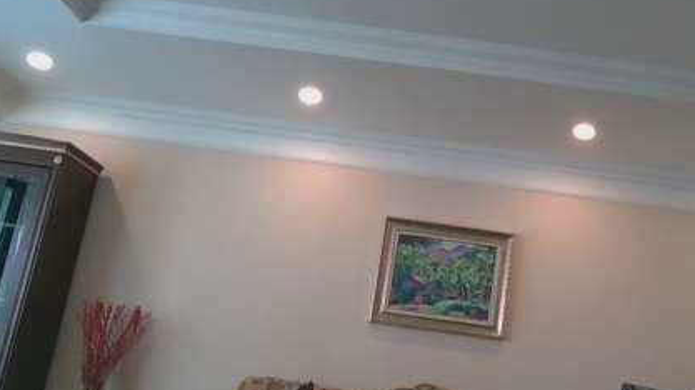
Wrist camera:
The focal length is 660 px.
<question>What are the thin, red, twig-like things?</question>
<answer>They look like a bunch of decorative red branches.</answer>
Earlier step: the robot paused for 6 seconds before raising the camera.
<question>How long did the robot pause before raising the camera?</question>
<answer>6 seconds</answer>
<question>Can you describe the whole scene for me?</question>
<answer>This is a tilted view of the upper part of a room with pale walls, white molding and lit recessed ceiling lights. A framed picture of greenery hangs on the wall, with the top of a patterned piece of furniture below it. On the left are a dark cabinet and some red decorative branches.</answer>
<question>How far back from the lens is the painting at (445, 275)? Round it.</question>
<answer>4.0 meters</answer>
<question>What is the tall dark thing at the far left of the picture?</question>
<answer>A dark cabinet with a glass front</answer>
